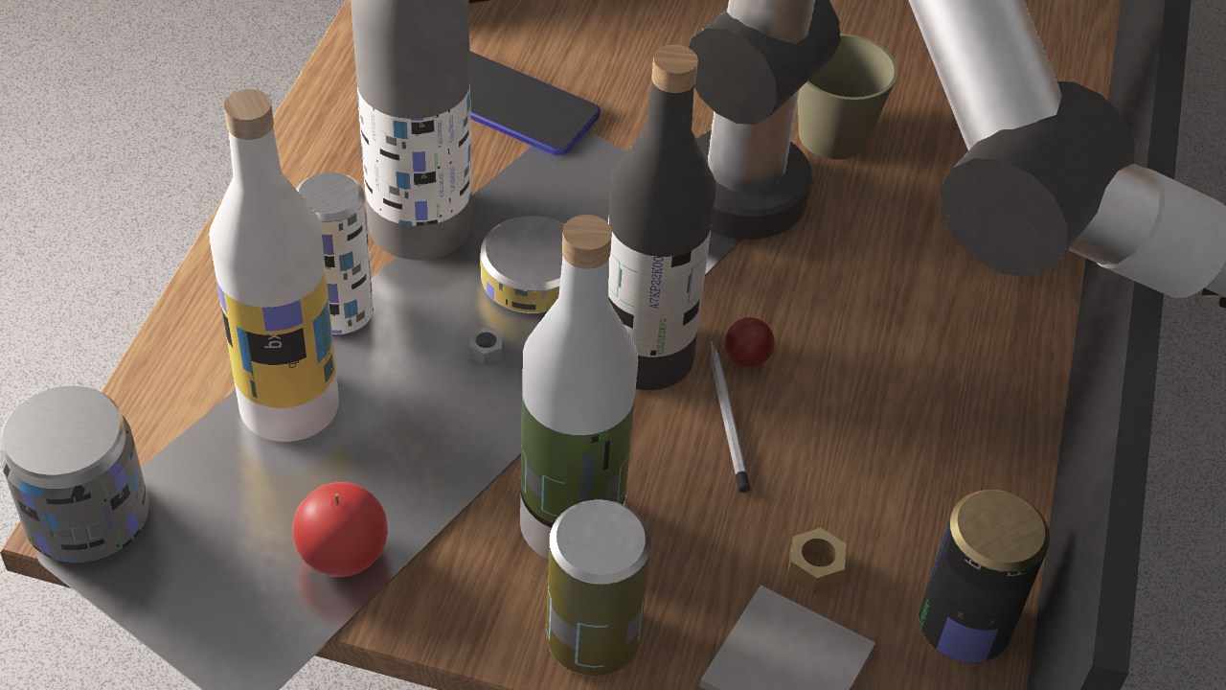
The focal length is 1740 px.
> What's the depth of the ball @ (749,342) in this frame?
Approx. 137 cm.
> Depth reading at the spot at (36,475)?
Approx. 116 cm.
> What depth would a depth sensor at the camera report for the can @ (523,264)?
Approx. 141 cm.
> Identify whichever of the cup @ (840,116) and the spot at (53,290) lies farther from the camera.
The spot at (53,290).
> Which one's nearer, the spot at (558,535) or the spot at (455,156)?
The spot at (558,535).
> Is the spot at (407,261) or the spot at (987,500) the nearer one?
The spot at (987,500).
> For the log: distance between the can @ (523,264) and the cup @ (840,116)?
Approx. 32 cm.
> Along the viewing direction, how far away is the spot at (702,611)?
Approx. 124 cm.
